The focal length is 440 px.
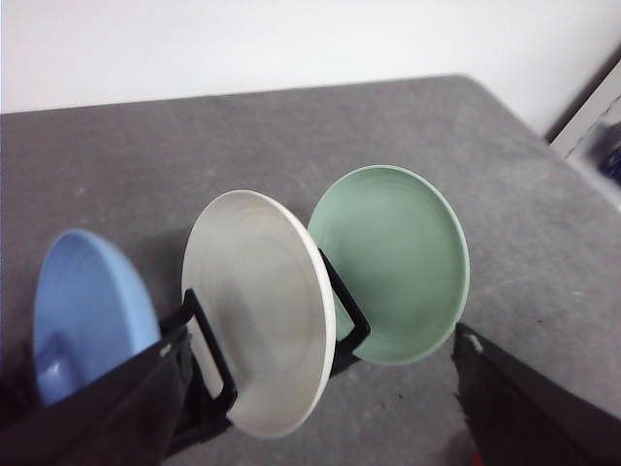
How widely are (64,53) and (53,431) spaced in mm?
607

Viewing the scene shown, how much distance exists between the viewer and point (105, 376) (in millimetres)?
94

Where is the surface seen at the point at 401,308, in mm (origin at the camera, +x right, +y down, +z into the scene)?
(81, 78, 454)

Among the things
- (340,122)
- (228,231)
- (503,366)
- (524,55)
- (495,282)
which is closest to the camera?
(503,366)

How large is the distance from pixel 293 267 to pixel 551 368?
39.6 centimetres

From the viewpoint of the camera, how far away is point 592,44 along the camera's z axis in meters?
1.20

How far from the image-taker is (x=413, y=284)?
0.45m

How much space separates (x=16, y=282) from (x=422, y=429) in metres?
0.44

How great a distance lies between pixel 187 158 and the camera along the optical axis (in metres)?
0.61

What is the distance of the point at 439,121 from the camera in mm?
854

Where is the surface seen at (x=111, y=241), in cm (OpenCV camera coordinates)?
(-23.8, 1.0, 49.9)

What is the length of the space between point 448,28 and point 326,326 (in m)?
0.76

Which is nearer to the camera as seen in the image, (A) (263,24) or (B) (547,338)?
(B) (547,338)

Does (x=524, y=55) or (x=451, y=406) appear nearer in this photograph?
(x=451, y=406)

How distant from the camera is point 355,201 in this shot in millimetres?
487

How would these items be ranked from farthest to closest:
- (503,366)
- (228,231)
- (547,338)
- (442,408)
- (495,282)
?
(495,282), (547,338), (442,408), (228,231), (503,366)

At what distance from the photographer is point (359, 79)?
0.86 meters

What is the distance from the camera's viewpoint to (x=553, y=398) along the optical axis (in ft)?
0.28

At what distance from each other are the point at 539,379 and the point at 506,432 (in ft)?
0.04

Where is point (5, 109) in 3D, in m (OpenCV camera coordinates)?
(-0.406, -0.158, 0.564)

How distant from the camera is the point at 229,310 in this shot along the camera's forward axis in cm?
43.2

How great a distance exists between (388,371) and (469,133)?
543 millimetres

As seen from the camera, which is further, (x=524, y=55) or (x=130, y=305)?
(x=524, y=55)
